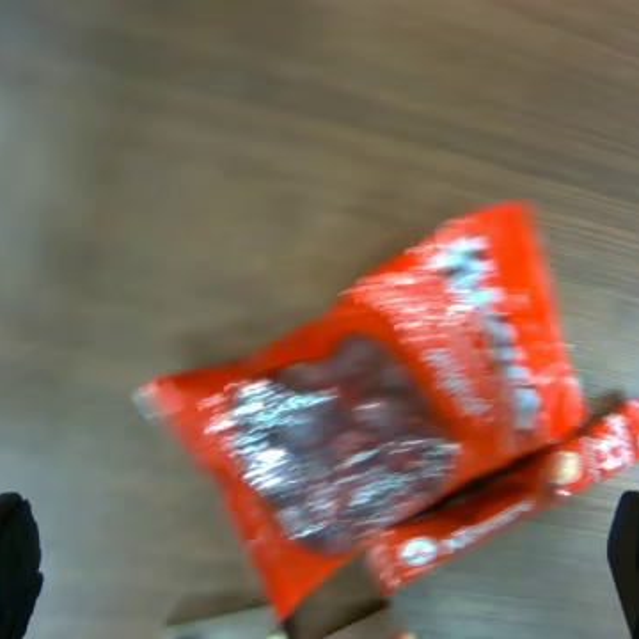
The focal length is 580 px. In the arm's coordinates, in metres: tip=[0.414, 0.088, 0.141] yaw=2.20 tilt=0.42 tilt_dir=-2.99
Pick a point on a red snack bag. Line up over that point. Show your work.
Red snack bag: pixel (416, 389)
Going straight down, the gripper lands at: (257, 384)
Gap right in the picture ≈ 0.061 m
Gap up in the picture ≈ -0.004 m
Picture right, in the arm's axes = (cos(yaw), sin(yaw)) = (cos(2.20), sin(2.20)) = (-0.589, 0.808)
Picture up, in the arm's axes = (-sin(yaw), cos(yaw)) = (-0.808, -0.589)
Move = gap right * picture right + gap up * picture up = 0.061 * (-0.589, 0.808) + (-0.004) * (-0.808, -0.589) = (-0.033, 0.052) m
New position = tip + move = (0.414, 0.088) + (-0.033, 0.052) = (0.381, 0.140) m
Length of the move = sqrt((-0.033)^2 + 0.052^2) = 0.062 m
Already lined up (within 0.02 m)? 0.062 >= 0.02, so no
